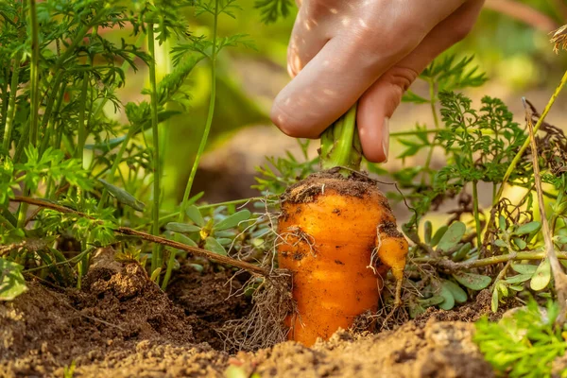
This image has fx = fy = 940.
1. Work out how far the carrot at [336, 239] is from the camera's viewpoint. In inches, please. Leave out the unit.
18.1
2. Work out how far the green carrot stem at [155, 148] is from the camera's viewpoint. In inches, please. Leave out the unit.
17.5
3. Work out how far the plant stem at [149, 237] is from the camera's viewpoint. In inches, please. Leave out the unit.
16.9
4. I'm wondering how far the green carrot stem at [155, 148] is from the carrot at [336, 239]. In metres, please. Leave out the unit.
0.098
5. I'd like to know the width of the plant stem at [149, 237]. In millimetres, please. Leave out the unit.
3
